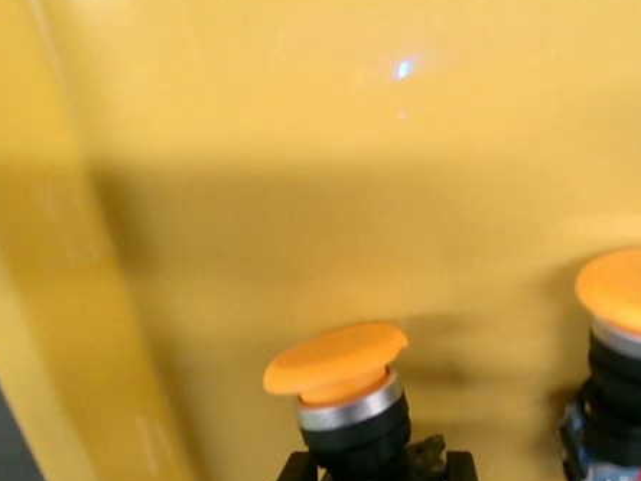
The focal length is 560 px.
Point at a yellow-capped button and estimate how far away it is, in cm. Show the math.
Pixel: (338, 367)
Endpoints: (273, 393), (407, 339)
Span in pixels = sqrt((407 - 273)^2 + (393 - 339)^2) = 144 px
Physical span: about 3.8 cm
Distance from the camera = focal length * physical span / span in pixels = 560 * 3.8 / 144 = 14.8 cm
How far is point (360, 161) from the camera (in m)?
0.147
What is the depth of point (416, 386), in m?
0.175
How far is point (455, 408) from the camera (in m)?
0.178
